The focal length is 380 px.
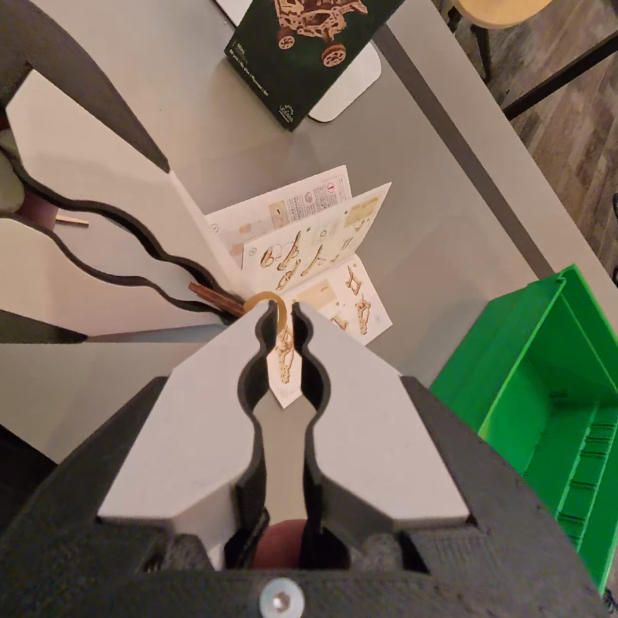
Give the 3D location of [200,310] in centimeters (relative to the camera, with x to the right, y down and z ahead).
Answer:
(-4.0, 0.2, 13.4)

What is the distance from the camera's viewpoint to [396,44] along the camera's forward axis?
545mm

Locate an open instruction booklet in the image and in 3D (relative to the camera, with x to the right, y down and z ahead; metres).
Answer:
(323, 250), at (0.011, -0.050, 0.347)

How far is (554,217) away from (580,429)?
36.5 cm

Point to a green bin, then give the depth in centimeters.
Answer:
(544, 377), 54.6 centimeters

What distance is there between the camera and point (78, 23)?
1.021 feet

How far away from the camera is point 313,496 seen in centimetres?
7.4

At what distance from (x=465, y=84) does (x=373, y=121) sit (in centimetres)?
23.3

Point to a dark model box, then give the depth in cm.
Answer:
(323, 10), 32.7 cm

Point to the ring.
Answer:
[260, 297]

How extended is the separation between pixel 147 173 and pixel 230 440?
8.8cm

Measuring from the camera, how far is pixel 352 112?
1.525 ft

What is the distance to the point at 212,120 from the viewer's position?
35.9 cm

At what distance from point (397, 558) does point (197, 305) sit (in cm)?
10.4

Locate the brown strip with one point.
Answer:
(213, 294)

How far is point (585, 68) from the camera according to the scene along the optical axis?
172.1cm

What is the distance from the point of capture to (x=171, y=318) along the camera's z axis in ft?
0.42

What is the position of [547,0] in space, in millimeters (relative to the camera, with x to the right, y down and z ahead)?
(182, -234, 327)

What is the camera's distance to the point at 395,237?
0.46 metres
